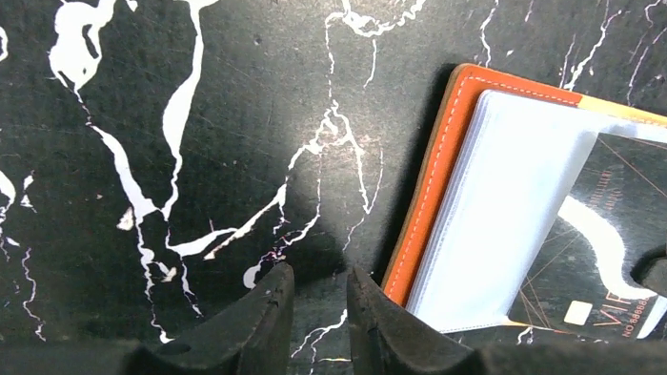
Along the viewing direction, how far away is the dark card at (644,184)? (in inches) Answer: Roughly 6.0 in.
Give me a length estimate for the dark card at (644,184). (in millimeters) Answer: Somewhere around 83 mm.
